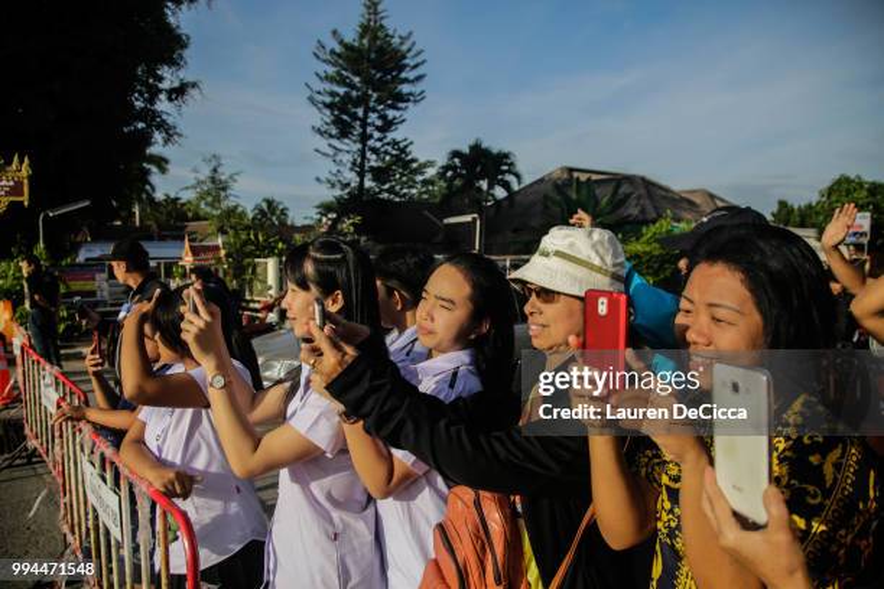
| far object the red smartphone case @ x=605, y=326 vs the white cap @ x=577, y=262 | white cap |
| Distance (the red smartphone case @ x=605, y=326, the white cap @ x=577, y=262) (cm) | 54.2 |
